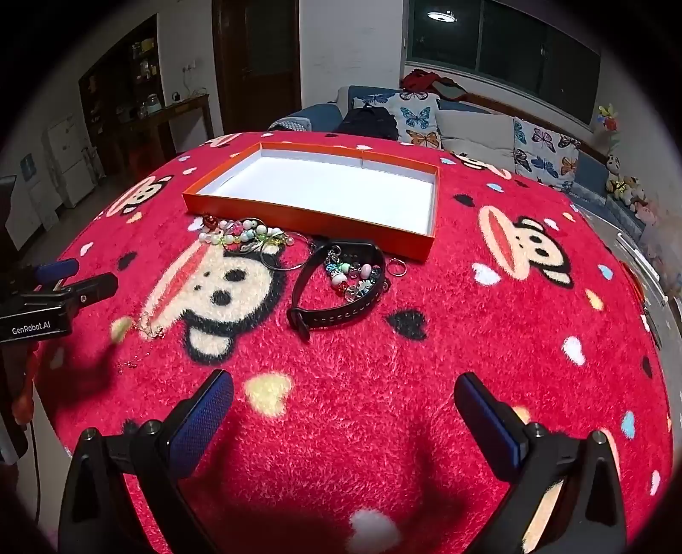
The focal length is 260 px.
<question>How far is the spot at column 466, row 475 from where the picture was taken? (in cm)</question>
<answer>11.5 centimeters.</answer>
<question>The spot at column 160, row 271 from the spot at column 410, row 118, distance? (in cm)</question>
<answer>176.2 centimeters.</answer>
<question>which one closer to camera, the spot at column 284, row 83 or the spot at column 210, row 252?</question>
<answer>The spot at column 210, row 252.</answer>
<question>which one is more distant the spot at column 122, row 242 or the spot at column 410, row 118</question>
<answer>The spot at column 410, row 118.</answer>
